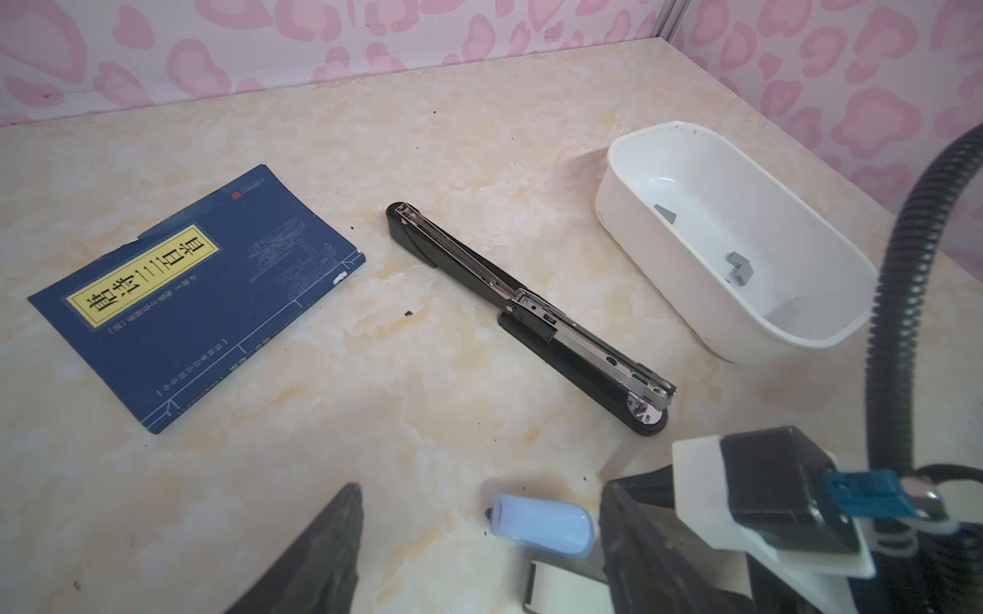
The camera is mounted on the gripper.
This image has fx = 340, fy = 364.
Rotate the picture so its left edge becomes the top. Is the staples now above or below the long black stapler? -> below
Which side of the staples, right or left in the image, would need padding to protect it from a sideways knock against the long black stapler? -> left
